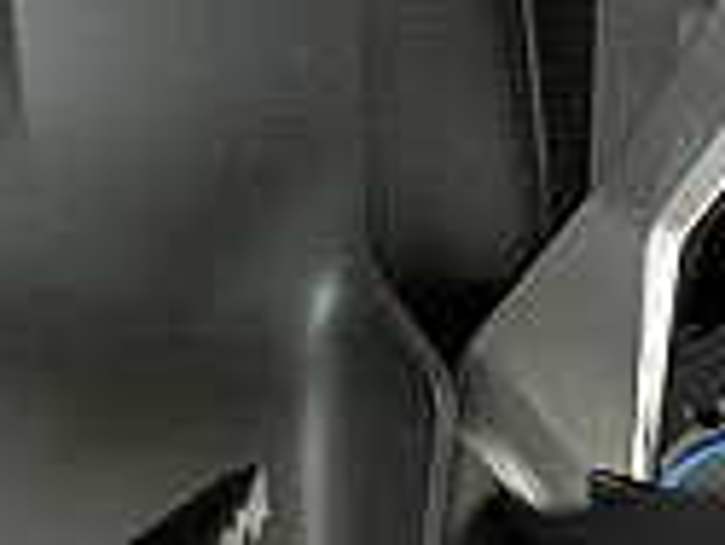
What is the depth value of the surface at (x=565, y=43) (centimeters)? 33.4 cm.
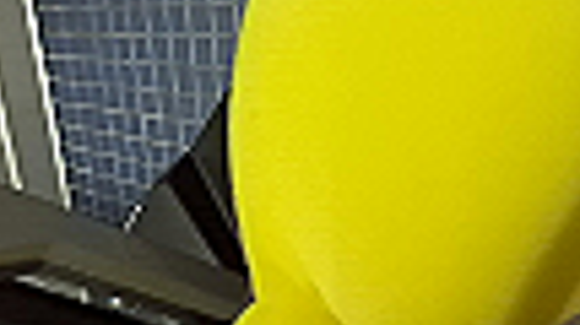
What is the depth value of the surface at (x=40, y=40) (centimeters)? 108.6 cm.
